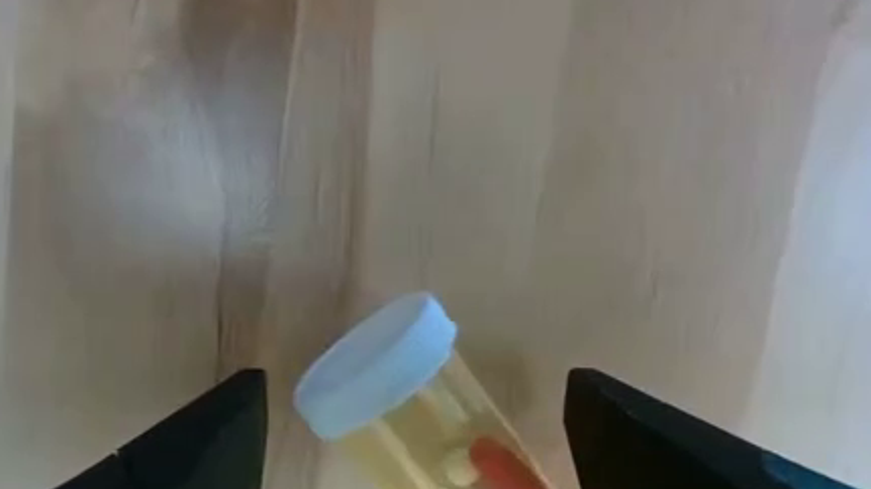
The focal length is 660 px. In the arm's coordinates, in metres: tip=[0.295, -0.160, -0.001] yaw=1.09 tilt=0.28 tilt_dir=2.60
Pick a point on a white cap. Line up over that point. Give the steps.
White cap: pixel (380, 364)
Where the gripper would land: (425, 404)
Error right in the picture ~ -0.008 m
Error up in the picture ~ 0.008 m
Picture right, in the arm's axes = (cos(yaw), sin(yaw)) = (cos(1.09), sin(1.09)) = (0.462, 0.887)
Picture up, in the arm's axes = (-sin(yaw), cos(yaw)) = (-0.887, 0.462)
Move = error right * picture right + error up * picture up = -0.008 * (0.462, 0.887) + 0.008 * (-0.887, 0.462) = (-0.011, -0.003) m
Goal = tip + move = (0.295, -0.160) + (-0.011, -0.003) = (0.284, -0.163) m
Distance to move = sqrt((-0.011)**2 + (-0.003)**2) = 0.011 m
Lined up already (within 0.02 m)? 0.011 < 0.02, so yes
